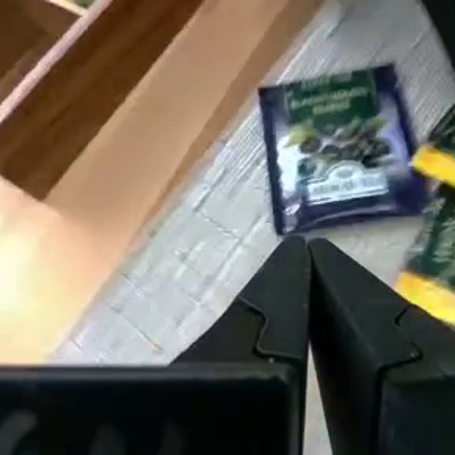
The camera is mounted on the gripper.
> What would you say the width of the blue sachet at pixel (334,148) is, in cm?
Somewhere near 7 cm.
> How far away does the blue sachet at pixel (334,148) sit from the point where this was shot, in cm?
About 23 cm.
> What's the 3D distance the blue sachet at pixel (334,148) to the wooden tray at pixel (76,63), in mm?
They're about 131 mm apart.
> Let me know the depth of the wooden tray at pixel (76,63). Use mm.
Roughly 245 mm.
